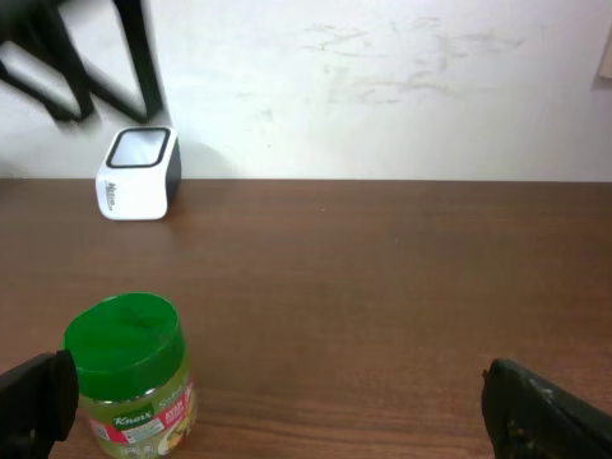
Which object lies further away from the lens, point [255, 190] or point [116, 323]?
[A] point [116, 323] [B] point [255, 190]
Answer:
B
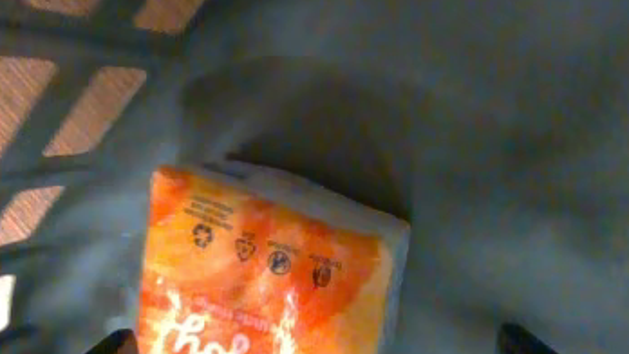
Which object lies further away from the lens, point [617, 275] or point [299, 179]?
[A] point [299, 179] [B] point [617, 275]
Answer:
A
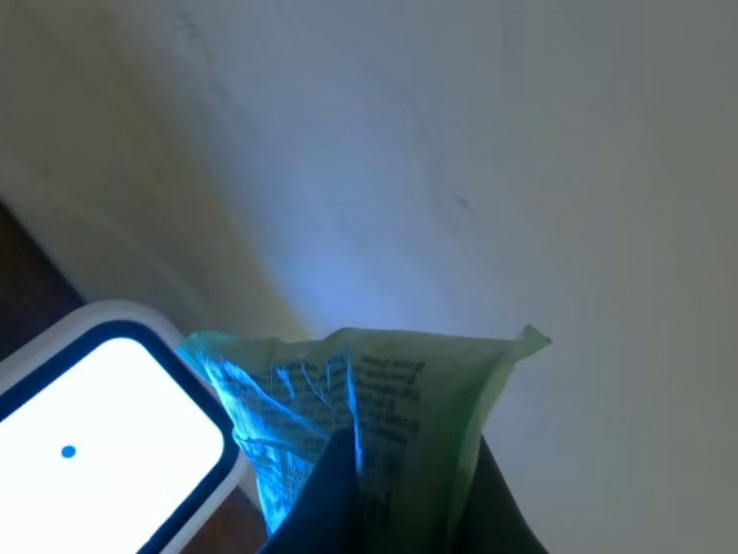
Which object lies further away from the lens, point [402, 479] or point [111, 390]?
[A] point [111, 390] [B] point [402, 479]
Answer:
A
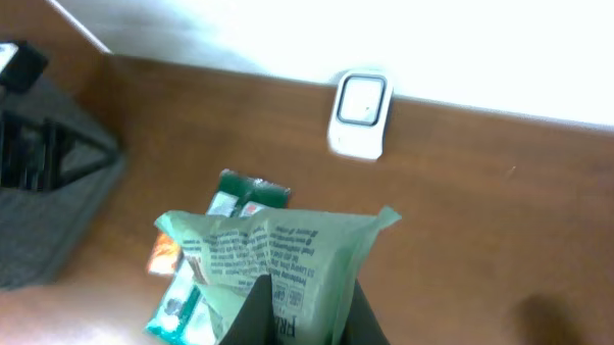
Which object lies further away from the lens, point [262, 266] or point [238, 160]?
[A] point [238, 160] [B] point [262, 266]
Answer:
A
